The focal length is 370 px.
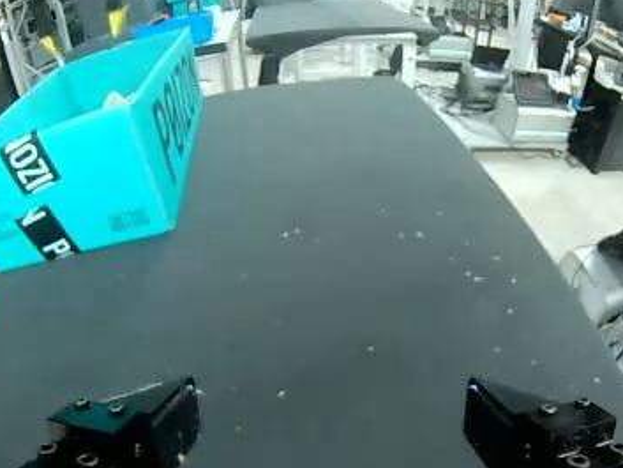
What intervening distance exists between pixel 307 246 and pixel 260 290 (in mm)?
68

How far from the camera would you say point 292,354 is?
28.1 centimetres

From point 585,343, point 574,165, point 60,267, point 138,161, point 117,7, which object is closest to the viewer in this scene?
point 585,343

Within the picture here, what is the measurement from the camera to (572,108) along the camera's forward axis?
1.71 meters

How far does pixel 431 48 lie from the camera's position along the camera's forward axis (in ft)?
9.17

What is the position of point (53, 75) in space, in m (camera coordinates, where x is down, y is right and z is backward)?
(-0.308, -0.491, -0.537)

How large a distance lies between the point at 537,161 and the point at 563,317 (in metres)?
1.90

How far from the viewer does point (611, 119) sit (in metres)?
1.48

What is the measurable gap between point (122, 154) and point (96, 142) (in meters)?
0.03

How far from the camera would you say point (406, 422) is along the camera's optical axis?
23.1 centimetres

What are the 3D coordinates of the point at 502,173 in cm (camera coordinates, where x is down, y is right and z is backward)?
(-31.8, 96.5, -171.4)

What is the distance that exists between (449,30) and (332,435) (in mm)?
3526

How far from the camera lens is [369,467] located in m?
0.21

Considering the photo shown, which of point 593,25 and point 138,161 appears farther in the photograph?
point 593,25

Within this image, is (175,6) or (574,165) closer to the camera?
(175,6)

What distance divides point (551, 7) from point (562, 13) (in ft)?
0.31

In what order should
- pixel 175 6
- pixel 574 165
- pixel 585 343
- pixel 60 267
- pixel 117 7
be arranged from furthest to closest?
pixel 574 165 → pixel 175 6 → pixel 117 7 → pixel 60 267 → pixel 585 343

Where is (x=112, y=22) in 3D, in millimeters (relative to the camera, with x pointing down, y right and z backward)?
(-950, -893, -1291)

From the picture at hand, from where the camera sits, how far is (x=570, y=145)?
1826 mm

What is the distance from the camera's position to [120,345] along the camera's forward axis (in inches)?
11.53

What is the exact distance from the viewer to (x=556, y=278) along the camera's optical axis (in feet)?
1.02

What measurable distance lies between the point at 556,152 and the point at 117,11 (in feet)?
8.02

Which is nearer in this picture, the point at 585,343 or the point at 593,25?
the point at 585,343
